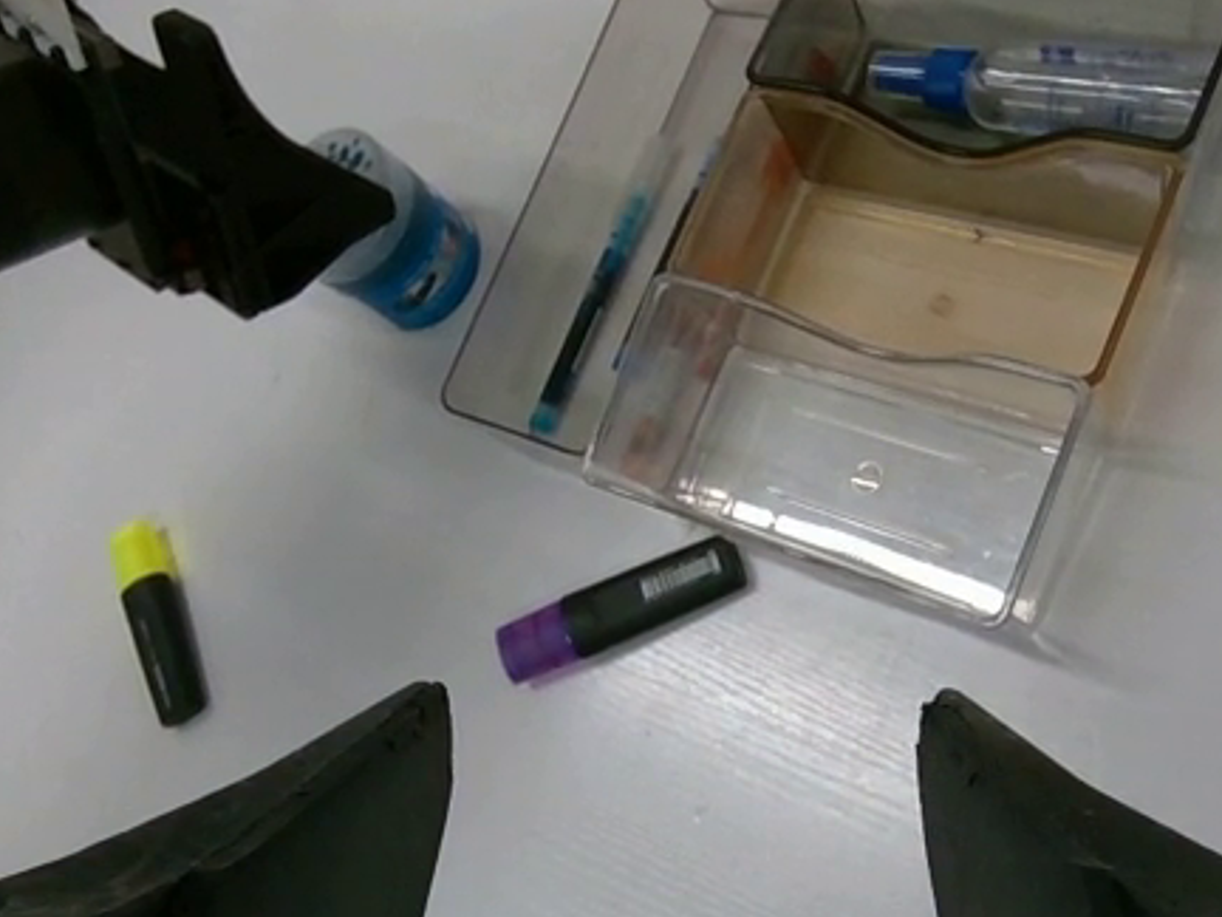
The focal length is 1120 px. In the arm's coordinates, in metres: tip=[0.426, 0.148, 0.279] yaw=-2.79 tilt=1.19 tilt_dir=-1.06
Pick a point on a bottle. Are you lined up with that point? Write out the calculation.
Bottle: pixel (1053, 86)
Spot straight below the gripper: (991, 828)
Error right in the picture ≈ 0.046 m
Error up in the picture ≈ 0.261 m
Picture right, in the arm's axes = (cos(yaw), sin(yaw)) = (cos(-2.79), sin(-2.79)) = (-0.939, -0.344)
Picture up, in the arm's axes = (-sin(yaw), cos(yaw)) = (0.344, -0.939)
Move = error right × picture right + error up × picture up = 0.046 × (-0.939, -0.344) + 0.261 × (0.344, -0.939) = (0.047, -0.261) m
Goal = tip + move = (0.426, 0.148) + (0.047, -0.261) = (0.473, -0.113) m
Length of the move = √(0.047² + (-0.261)²) = 0.265 m
Lined up (within 0.02 m)? 0.265 ≥ 0.02, so no
